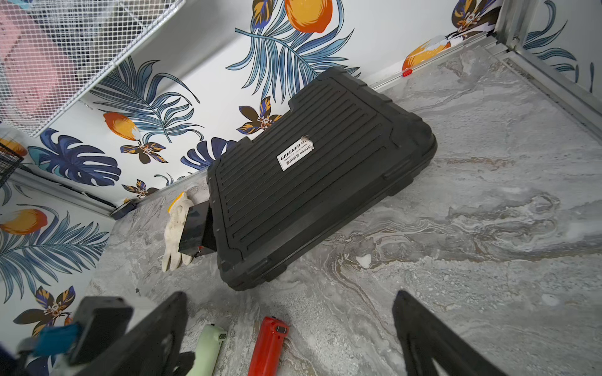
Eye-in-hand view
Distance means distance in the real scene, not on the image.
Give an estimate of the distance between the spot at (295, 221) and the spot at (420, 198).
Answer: My estimate is 18.7 cm.
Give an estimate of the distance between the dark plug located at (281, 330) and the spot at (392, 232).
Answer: My estimate is 20.3 cm.
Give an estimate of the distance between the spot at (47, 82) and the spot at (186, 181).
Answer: My estimate is 39.4 cm.
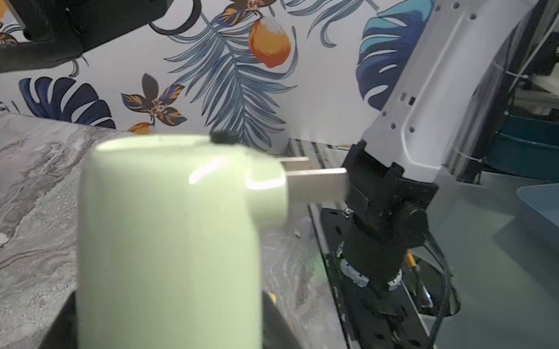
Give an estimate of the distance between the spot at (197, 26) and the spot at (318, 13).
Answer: My estimate is 21.2 cm.
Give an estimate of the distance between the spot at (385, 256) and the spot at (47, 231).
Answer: My estimate is 39.5 cm.
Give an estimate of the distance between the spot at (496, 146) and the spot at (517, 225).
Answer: My estimate is 17.4 cm.
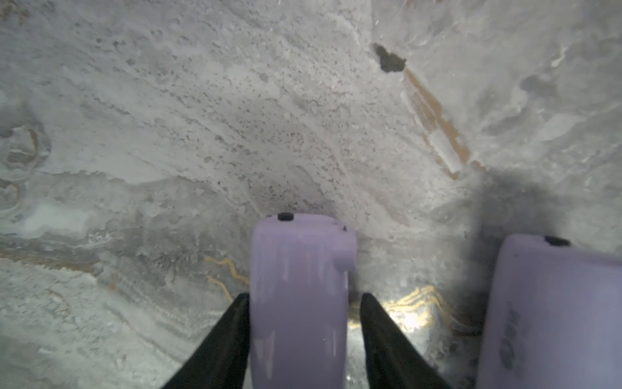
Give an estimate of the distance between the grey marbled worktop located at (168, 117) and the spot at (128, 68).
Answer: My estimate is 2.8 cm.
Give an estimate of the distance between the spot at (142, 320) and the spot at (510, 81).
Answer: My estimate is 20.1 cm.
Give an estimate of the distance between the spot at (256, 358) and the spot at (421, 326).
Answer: My estimate is 7.6 cm.
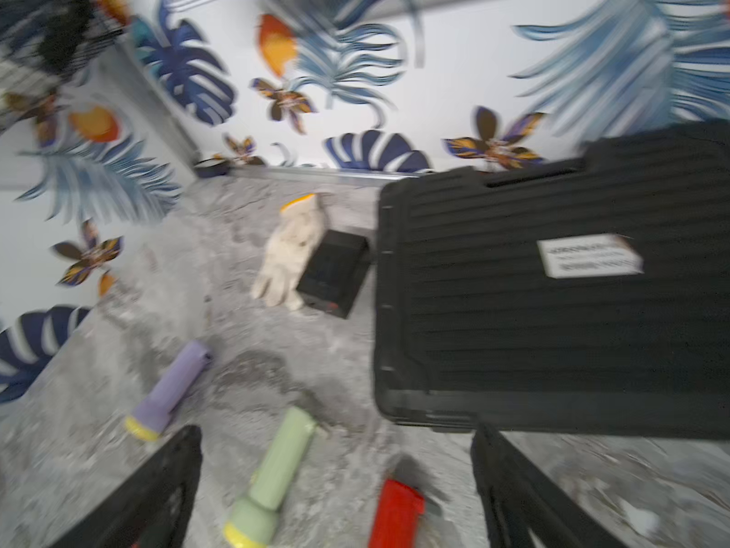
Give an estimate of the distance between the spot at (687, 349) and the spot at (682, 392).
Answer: My estimate is 3.2 cm.
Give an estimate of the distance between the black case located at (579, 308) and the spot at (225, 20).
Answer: My estimate is 58.1 cm.
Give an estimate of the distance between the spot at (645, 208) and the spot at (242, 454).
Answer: My estimate is 47.7 cm.
